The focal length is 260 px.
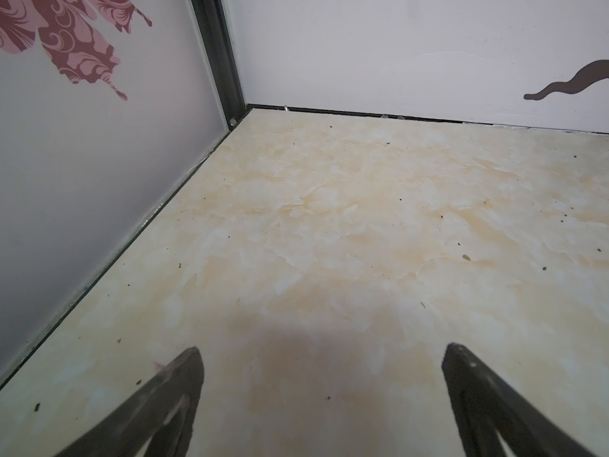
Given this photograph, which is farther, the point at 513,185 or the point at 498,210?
the point at 513,185

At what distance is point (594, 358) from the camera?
0.15 metres

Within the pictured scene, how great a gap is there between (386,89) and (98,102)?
1.204 ft

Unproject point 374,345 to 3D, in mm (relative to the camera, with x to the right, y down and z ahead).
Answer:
(48, 74, 173)

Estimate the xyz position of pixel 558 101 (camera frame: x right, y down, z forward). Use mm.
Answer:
(361, -168, 329)

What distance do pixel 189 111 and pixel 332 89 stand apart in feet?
0.73

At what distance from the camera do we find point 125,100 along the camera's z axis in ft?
0.96

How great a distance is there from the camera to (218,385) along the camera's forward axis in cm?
16.9

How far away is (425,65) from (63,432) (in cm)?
49.4

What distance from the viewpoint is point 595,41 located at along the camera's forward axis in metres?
0.28

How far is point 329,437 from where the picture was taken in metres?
0.15

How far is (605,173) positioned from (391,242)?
0.896 ft

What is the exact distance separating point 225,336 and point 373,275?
0.12 m

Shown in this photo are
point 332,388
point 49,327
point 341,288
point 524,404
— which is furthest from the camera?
point 49,327

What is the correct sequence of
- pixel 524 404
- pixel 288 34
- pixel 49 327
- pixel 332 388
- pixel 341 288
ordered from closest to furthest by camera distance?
pixel 524 404 → pixel 332 388 → pixel 341 288 → pixel 49 327 → pixel 288 34

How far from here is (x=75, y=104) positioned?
0.825 feet

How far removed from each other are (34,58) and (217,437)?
0.30 meters

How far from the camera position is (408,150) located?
1.042ft

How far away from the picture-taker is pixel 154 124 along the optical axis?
330 mm

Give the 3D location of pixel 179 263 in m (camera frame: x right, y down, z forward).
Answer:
(-0.109, 0.028, 0.233)

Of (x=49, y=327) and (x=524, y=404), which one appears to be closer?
(x=524, y=404)

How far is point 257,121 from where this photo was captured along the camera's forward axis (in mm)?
397
